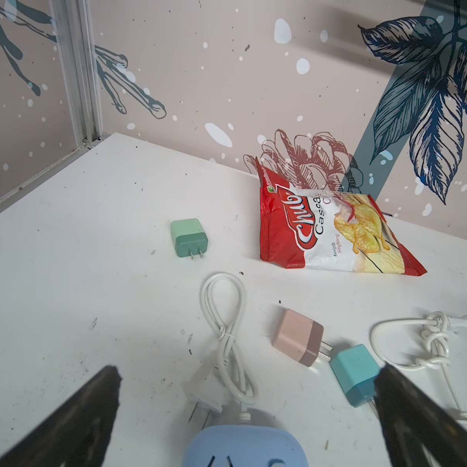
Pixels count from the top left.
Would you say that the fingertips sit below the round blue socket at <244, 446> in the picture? no
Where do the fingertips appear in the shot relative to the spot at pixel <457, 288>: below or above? below
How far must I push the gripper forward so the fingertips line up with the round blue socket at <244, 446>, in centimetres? 4.8 cm
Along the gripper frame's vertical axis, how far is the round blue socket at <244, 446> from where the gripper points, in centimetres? down: 14.2 cm
